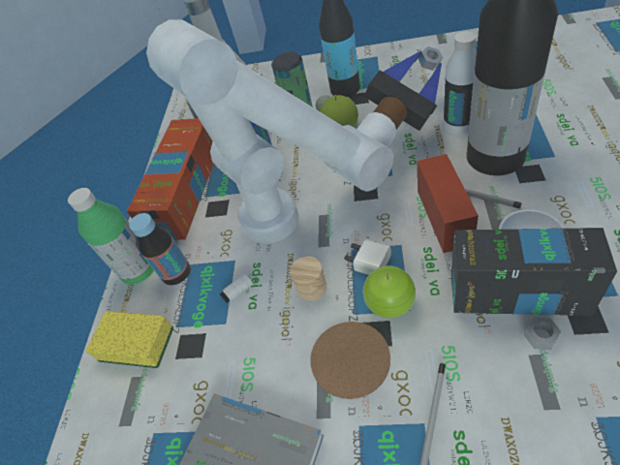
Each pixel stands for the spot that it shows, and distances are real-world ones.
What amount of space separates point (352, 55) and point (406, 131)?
6.87 inches

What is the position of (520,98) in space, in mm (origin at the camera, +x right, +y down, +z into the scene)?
(274, -174, 614)

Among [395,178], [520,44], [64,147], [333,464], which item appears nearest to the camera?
[333,464]

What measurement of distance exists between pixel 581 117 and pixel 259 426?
26.92 inches

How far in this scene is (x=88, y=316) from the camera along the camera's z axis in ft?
5.934

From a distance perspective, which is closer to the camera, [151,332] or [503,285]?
[503,285]

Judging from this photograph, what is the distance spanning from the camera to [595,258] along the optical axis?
0.501 meters

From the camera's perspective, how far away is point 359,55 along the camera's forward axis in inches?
39.31

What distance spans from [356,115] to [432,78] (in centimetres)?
13.7

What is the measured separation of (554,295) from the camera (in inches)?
21.12

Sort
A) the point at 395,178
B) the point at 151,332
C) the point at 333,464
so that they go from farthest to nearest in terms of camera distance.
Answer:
the point at 395,178, the point at 151,332, the point at 333,464

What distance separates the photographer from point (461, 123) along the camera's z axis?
0.779 m

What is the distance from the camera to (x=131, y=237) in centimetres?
67.1

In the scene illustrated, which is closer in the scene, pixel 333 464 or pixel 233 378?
pixel 333 464

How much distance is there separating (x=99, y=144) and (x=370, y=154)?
2.262 metres

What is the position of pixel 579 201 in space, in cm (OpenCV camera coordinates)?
(38.0, -4.4, 66.6)

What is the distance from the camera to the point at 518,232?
21.17 inches

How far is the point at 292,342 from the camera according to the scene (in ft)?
2.001

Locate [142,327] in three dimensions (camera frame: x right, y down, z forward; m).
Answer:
(-0.221, 0.126, 0.624)

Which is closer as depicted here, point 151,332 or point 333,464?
point 333,464

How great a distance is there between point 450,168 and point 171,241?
0.404 m

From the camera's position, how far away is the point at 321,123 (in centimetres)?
60.2

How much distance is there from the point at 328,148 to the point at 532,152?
1.129ft
